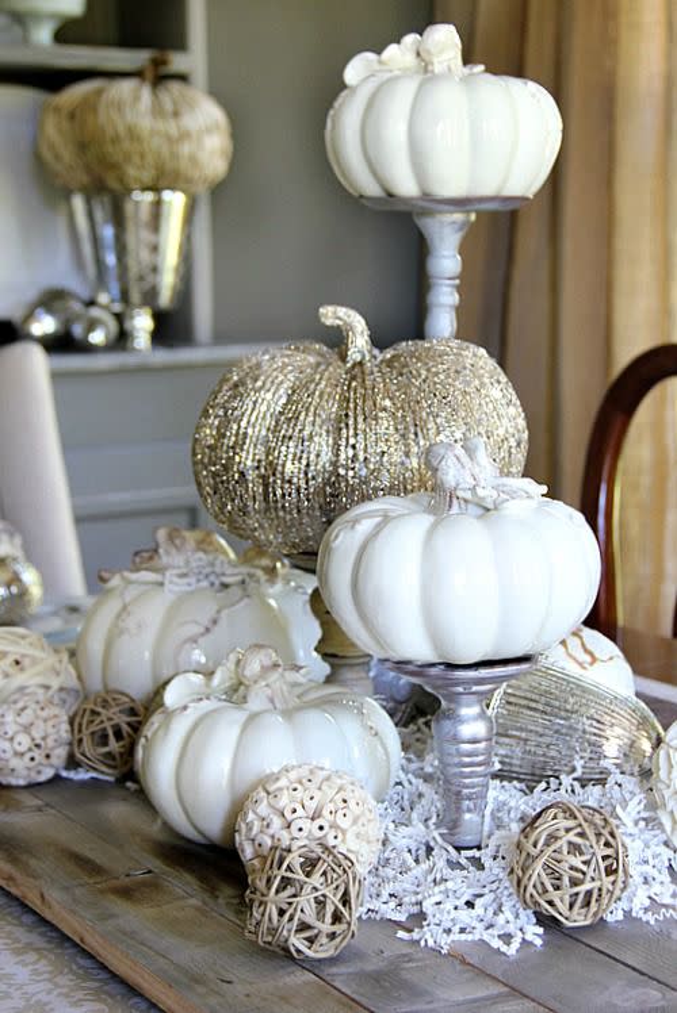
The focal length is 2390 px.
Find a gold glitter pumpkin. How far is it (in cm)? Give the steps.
Position in the image: (341, 428)
Edge pixels: (195, 474), (509, 382)
Size in pixels = sqrt((509 - 195)**2 + (474 - 382)**2) = 327 px
Physical size ~ 22.8 cm
Depth = focal length * physical size / size in pixels = 2390 * 22.8 / 327 = 166.6 cm
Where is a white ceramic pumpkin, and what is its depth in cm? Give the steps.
Position in the image: (461, 566)
Edge pixels: (320, 579), (599, 555)
Size in pixels = sqrt((599 - 320)**2 + (579 - 555)**2) = 280 px
Physical size ~ 16.9 cm
Depth = focal length * physical size / size in pixels = 2390 * 16.9 / 280 = 144.3 cm
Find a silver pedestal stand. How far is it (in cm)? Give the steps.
Position in the image: (463, 736)
Edge pixels: (462, 666), (465, 847)
Size in pixels = sqrt((465 - 462)**2 + (847 - 666)**2) = 181 px
Physical size ~ 11.5 cm
Depth = focal length * physical size / size in pixels = 2390 * 11.5 / 181 = 151.9 cm
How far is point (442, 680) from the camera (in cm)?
147.0
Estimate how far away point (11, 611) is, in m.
2.08
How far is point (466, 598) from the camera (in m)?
1.42
